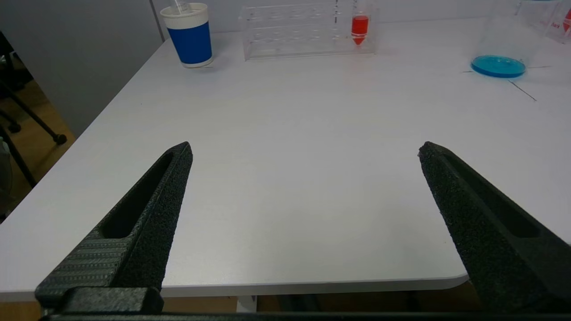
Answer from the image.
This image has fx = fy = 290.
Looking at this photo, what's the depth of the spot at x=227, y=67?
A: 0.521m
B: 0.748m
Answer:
A: 0.521m
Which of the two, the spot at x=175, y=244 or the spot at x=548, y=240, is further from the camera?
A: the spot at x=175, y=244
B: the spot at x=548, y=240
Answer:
A: the spot at x=175, y=244
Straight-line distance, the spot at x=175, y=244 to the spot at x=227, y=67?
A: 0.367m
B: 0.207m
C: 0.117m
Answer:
A: 0.367m
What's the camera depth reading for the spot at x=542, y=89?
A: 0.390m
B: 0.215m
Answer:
A: 0.390m
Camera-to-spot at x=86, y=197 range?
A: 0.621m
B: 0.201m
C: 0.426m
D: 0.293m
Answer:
D: 0.293m
